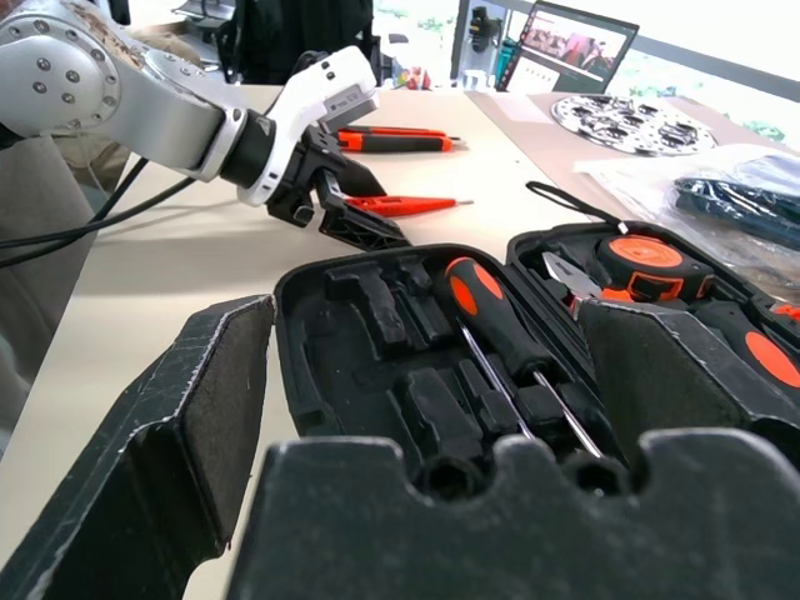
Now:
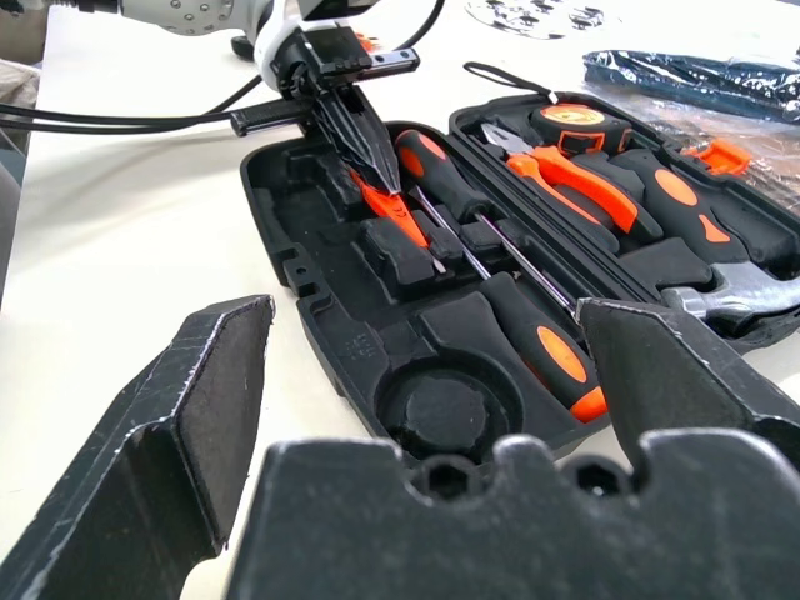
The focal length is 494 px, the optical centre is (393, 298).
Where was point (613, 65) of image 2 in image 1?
[710, 195]
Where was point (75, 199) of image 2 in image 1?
[113, 291]
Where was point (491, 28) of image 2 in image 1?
[575, 136]
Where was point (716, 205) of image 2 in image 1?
out of view
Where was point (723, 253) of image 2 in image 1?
out of view
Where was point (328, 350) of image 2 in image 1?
hidden
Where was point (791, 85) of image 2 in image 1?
out of view
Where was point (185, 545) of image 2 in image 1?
on the gripper
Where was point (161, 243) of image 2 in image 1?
hidden
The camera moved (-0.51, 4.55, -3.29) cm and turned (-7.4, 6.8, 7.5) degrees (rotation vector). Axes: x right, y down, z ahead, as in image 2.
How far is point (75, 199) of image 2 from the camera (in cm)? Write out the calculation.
Same point in image 1: (113, 291)
Lens distortion: small
With the camera's turn undone = (113, 291) rotated by (7.4, -6.8, -7.5) degrees = (25, 268)
Parallax in y = 268 − 199 = 69 px
Pixels from centre = 268 − 298 = -30 px
Depth = (focal length × move down − pixels from centre × move ahead) ÷ parallax = (494 × 4.55 − (-30) × (-3.29)) ÷ 69 = (2247.7 − 98.7) ÷ 69 = 2149 ÷ 69 = 31.1 cm
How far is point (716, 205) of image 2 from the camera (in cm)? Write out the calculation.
Same point in image 1: out of view, so can't triangulate
Depth by eye ≈ 29.5 cm
